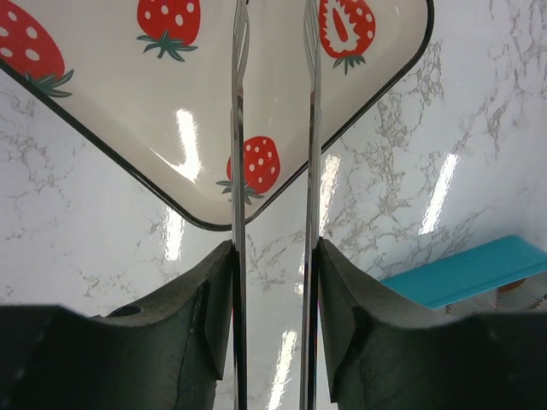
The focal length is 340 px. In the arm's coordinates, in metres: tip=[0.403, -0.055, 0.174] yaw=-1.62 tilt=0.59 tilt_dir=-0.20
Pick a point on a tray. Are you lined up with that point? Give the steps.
Tray: pixel (133, 72)
Spot straight below the gripper: (258, 176)
Offset right in the picture ~ -0.096 m
Offset up in the picture ~ 0.087 m
Picture right, in the arm's axes = (cos(yaw), sin(yaw)) = (cos(-1.62), sin(-1.62)) = (-0.049, -0.999)
Picture up, in the arm's axes = (-sin(yaw), cos(yaw)) = (0.999, -0.049)
Move = offset right * picture right + offset up * picture up = -0.096 * (-0.049, -0.999) + 0.087 * (0.999, -0.049) = (0.092, 0.092) m
Goal = tip + move = (0.403, -0.055) + (0.092, 0.092) = (0.495, 0.037) m
Distance to move = sqrt(0.092**2 + 0.092**2) = 0.130 m
Lined up (within 0.02 m)? 0.130 >= 0.02, so no
